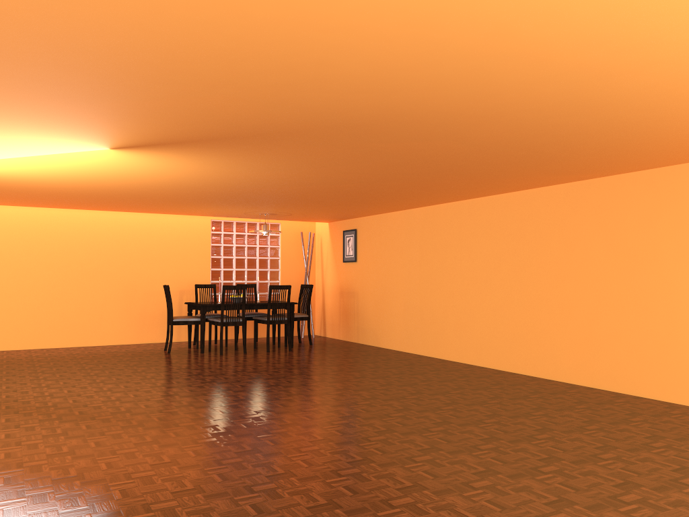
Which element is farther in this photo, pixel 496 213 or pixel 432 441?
pixel 496 213

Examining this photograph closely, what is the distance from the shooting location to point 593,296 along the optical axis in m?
4.89

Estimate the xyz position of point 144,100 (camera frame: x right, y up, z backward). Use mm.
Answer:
(-928, 731, -2766)

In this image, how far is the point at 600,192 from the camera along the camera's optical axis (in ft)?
15.9

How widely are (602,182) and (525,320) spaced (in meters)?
1.44

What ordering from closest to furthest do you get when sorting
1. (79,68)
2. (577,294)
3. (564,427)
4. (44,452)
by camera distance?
(79,68) → (44,452) → (564,427) → (577,294)

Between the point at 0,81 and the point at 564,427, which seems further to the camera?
the point at 564,427

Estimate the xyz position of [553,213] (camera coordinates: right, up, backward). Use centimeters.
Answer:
(184, 40, -527)

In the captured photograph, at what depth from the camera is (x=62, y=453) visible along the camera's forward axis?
303 cm

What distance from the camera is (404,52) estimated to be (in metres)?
2.17

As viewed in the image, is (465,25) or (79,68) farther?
(79,68)

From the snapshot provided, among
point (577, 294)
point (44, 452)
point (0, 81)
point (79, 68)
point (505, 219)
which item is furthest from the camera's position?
point (505, 219)

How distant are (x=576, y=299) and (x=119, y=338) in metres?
5.72

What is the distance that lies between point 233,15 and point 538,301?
4.27 meters

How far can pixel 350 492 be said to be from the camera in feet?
8.18

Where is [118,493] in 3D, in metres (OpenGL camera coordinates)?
(-0.94, -0.97, -2.48)

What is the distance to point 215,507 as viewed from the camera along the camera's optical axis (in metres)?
2.33

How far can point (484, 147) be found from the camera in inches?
148

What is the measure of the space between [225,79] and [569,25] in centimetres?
133

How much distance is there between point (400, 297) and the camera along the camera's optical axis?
7.28 metres

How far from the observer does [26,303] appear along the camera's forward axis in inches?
289

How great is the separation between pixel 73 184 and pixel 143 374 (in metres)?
1.82

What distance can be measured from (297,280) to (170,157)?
5201 mm
